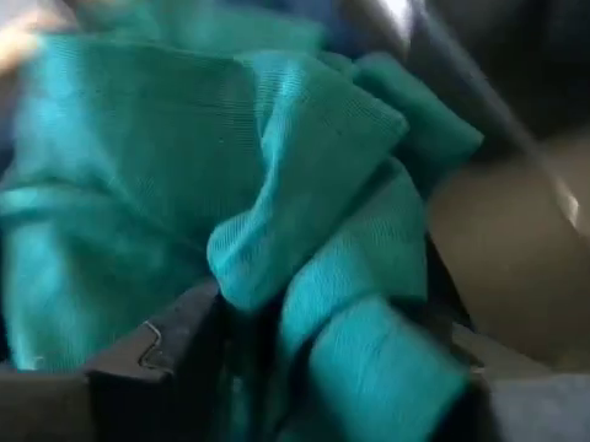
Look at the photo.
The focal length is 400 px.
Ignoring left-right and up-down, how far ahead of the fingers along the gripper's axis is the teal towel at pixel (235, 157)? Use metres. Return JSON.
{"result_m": 0.013}
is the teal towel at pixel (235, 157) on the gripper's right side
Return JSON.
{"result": false}
